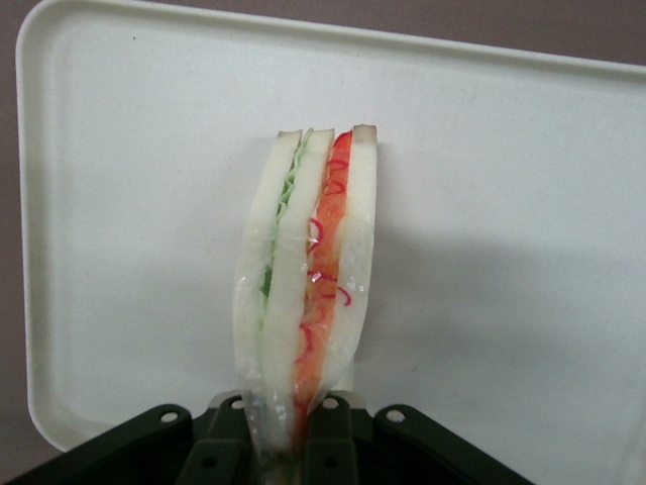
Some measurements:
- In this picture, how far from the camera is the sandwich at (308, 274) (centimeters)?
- roughly 13.9 centimeters
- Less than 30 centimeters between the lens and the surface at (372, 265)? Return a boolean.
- true
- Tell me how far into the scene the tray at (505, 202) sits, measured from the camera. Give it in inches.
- roughly 8.2 inches
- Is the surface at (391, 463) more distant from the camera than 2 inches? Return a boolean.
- true
